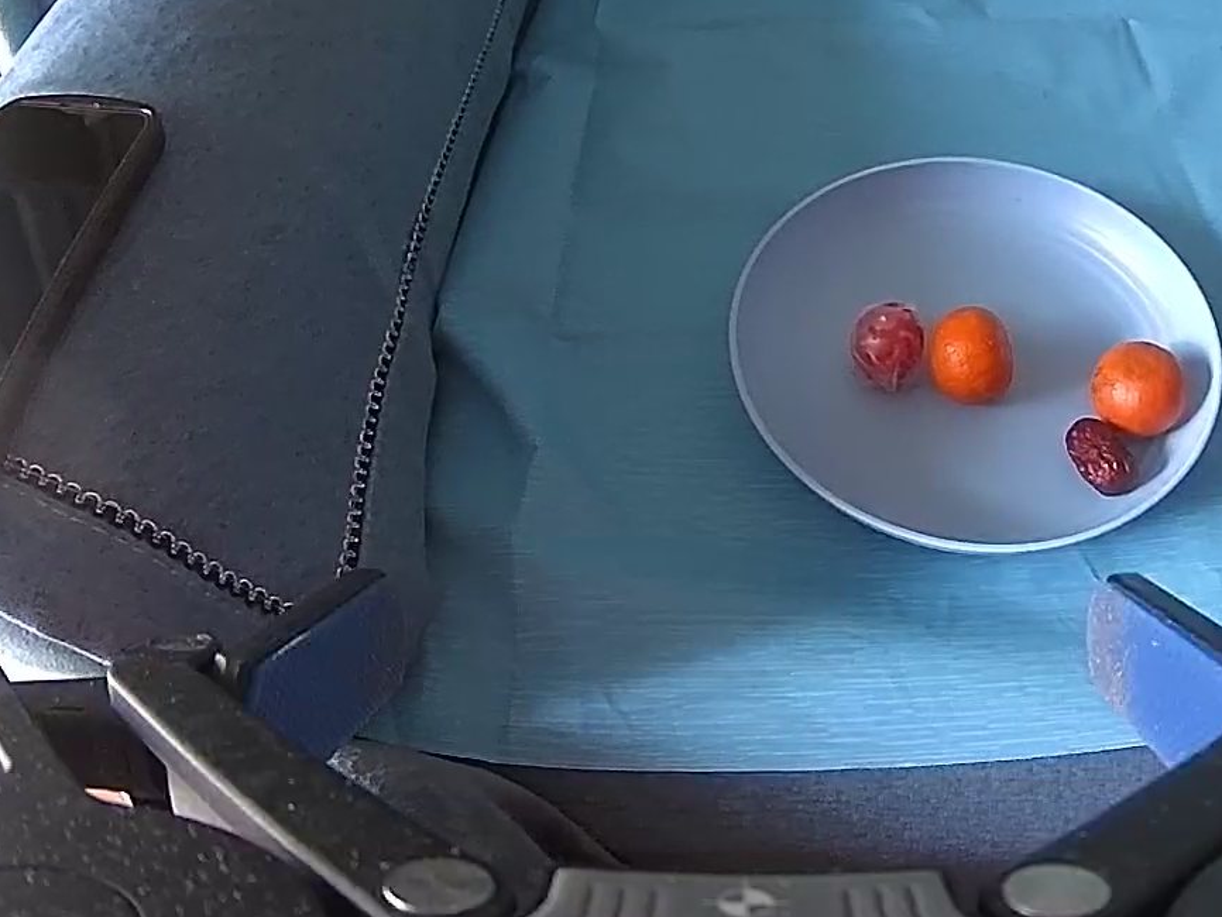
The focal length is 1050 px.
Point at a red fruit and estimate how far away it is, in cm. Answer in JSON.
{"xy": [891, 336], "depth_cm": 40.3}
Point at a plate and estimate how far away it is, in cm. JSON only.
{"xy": [1070, 267], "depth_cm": 44.7}
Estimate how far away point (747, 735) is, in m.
0.33
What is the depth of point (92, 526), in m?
0.24
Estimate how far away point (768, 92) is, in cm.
54.7
